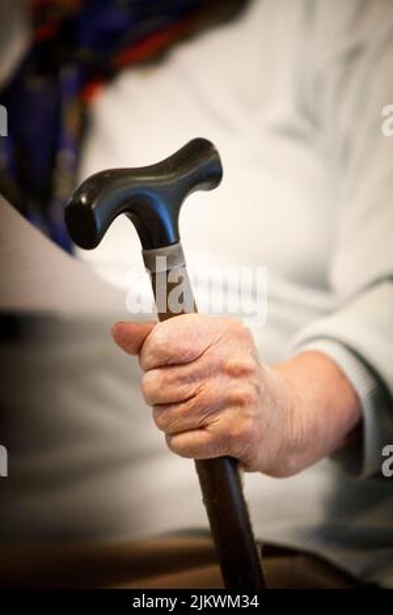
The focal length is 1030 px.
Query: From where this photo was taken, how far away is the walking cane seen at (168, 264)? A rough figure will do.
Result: Close to 748 millimeters.
